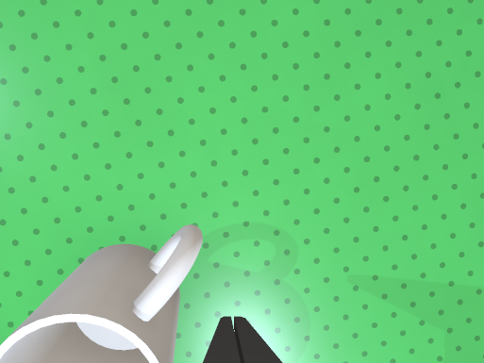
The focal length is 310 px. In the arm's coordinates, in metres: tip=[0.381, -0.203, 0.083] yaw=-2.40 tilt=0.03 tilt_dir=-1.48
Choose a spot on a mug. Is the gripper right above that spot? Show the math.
Mug: pixel (94, 347)
Spot straight below the gripper: (217, 247)
Offset right in the picture ~ -0.073 m
Offset up in the picture ~ -0.058 m
Picture right, in the arm's axes = (cos(yaw), sin(yaw)) = (cos(-2.40), sin(-2.40)) = (-0.737, -0.675)
Picture up, in the arm's axes = (-sin(yaw), cos(yaw)) = (0.675, -0.737)
Move = offset right * picture right + offset up * picture up = -0.073 * (-0.737, -0.675) + (-0.058) * (0.675, -0.737) = (0.015, 0.092) m
Goal = tip + move = (0.381, -0.203) + (0.015, 0.092) = (0.396, -0.111) m
Length of the move = sqrt(0.015**2 + 0.092**2) = 0.093 m
Lined up (within 0.02 m)? 0.093 >= 0.02, so no
